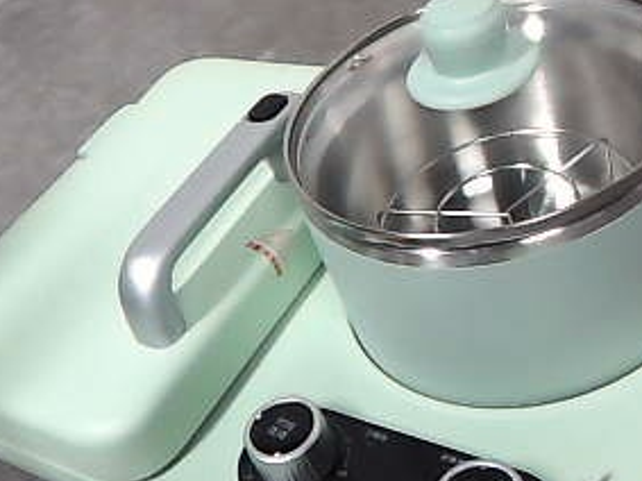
> Of point column 1, row 221 and point column 112, row 420, which lies nearer to the camera?
1) point column 1, row 221
2) point column 112, row 420
2
> Which is more close to camera, point column 402, row 248 or point column 214, row 159?
1) point column 214, row 159
2) point column 402, row 248
2
> Could you figure out which of point column 89, row 76 and point column 497, row 157 is farther away?
1) point column 89, row 76
2) point column 497, row 157
1
> How far from the camera would you say point column 171, row 225 is?
1) 178.9 centimetres
2) 43.0 centimetres
3) 69.1 centimetres
4) 111.2 centimetres
2
